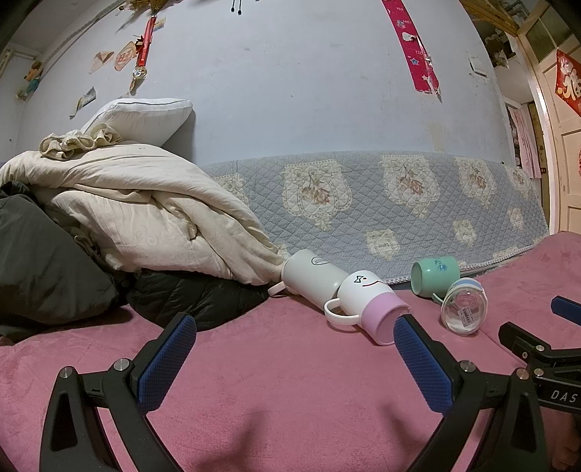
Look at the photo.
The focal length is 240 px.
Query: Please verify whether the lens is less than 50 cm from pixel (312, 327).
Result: Yes.
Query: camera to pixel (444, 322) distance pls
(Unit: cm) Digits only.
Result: 28.9
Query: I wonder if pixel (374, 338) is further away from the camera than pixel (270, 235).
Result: No.
